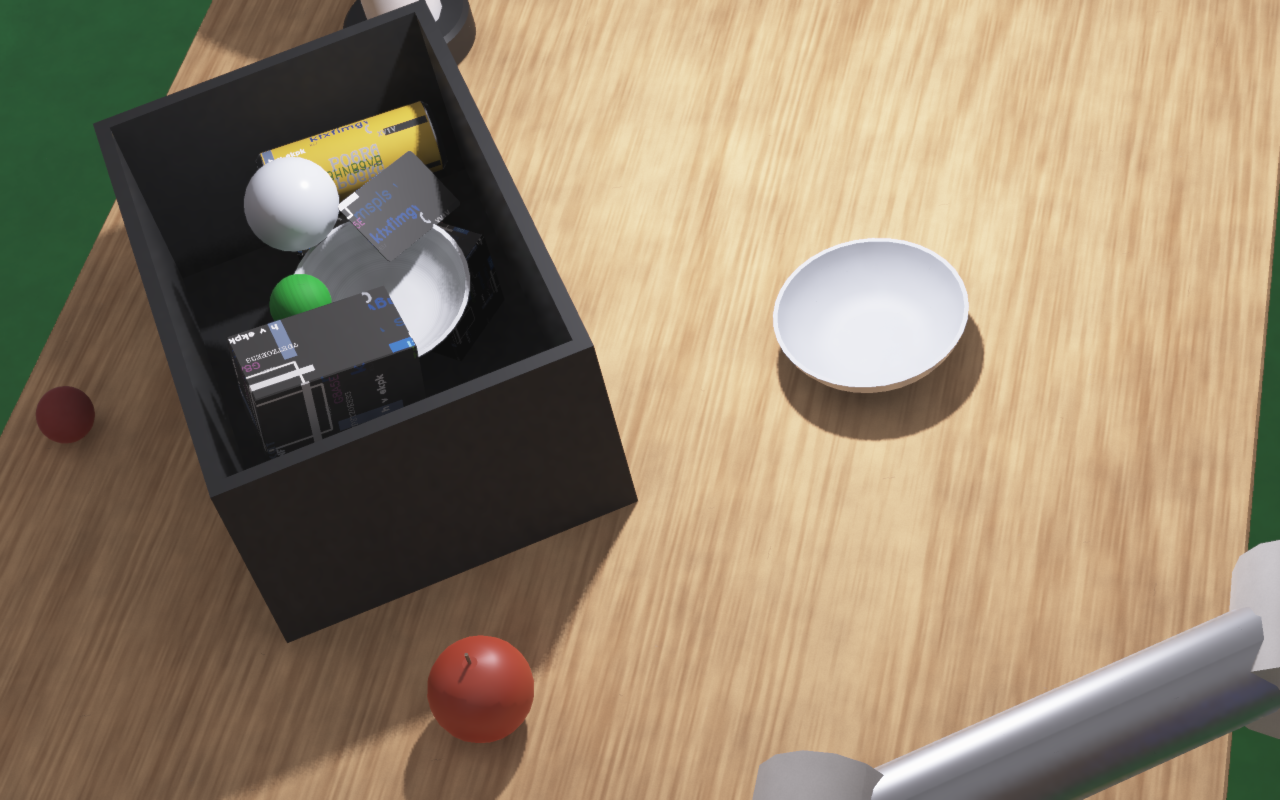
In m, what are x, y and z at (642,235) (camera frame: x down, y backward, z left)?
(-0.126, -1.760, -0.002)

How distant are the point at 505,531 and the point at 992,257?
0.41m

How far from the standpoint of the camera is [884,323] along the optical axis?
5.446 feet

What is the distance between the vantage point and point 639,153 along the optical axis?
1.81 metres

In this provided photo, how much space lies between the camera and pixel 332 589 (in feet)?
5.10

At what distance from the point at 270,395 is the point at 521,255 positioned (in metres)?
0.23

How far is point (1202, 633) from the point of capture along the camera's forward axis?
1.12 m

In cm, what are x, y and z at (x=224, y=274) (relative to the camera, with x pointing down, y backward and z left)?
(-9.8, -180.5, 32.5)

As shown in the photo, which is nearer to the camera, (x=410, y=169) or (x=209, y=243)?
(x=410, y=169)

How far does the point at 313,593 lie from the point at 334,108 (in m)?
0.40

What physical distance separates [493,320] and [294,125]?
0.695 feet

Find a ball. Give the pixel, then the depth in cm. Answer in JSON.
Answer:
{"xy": [297, 296], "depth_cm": 157.8}

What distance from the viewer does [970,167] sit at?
5.730 ft

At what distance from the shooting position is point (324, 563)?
1.53 meters

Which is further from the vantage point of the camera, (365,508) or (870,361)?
(870,361)

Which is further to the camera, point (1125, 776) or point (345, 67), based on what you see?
point (345, 67)

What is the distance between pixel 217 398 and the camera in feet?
5.50

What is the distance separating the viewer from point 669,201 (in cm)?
177.7
